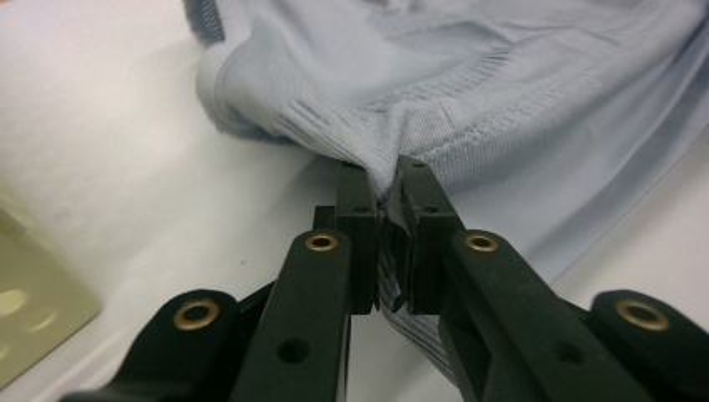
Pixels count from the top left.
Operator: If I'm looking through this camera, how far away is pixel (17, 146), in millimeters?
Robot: Maybe 196 mm.
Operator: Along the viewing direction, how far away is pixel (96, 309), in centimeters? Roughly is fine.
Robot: Roughly 14 cm.
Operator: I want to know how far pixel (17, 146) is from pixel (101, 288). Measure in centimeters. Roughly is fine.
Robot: My estimate is 11 cm.
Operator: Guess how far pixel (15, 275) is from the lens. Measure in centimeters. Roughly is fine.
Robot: Maybe 11 cm.
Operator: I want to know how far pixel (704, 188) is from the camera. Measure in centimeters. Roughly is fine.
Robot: It's 21 cm away.
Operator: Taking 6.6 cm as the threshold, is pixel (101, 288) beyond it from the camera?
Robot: yes
